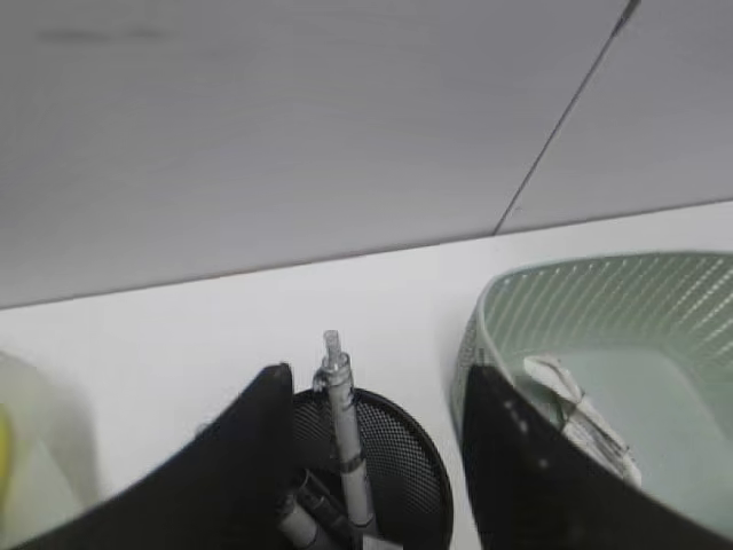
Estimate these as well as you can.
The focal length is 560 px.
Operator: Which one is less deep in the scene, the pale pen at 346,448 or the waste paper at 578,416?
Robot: The pale pen
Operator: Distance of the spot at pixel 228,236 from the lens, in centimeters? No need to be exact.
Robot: Roughly 34cm
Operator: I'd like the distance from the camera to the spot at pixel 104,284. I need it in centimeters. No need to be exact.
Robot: Roughly 33cm
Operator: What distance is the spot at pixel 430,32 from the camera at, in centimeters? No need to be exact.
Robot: Roughly 27cm
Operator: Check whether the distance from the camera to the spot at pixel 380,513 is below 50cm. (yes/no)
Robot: Yes
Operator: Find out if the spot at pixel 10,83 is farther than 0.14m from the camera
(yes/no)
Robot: Yes
